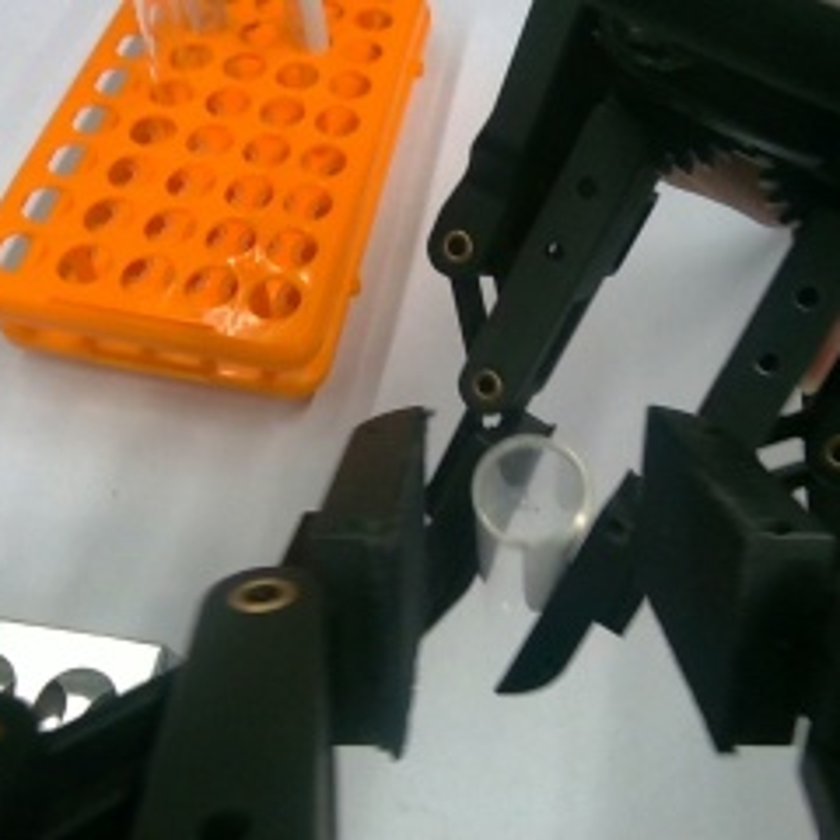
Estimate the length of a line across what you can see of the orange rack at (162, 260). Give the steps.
Real size ≈ 12.6 cm
Opposite edges: (51, 124), (371, 216)
Size in the image = sqrt((371 - 51)^2 + (216 - 124)^2) = 333 px
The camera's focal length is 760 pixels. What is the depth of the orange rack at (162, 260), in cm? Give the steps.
Depth = focal length * real size / size in the image = 760 * 12.6 / 333 = 28.8 cm
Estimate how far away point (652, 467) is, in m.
0.10
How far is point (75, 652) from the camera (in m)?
0.18
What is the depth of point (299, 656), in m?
0.06
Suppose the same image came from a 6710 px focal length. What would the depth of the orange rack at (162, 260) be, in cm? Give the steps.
Depth = focal length * real size / size in the image = 6710 * 12.6 / 333 = 253.9 cm
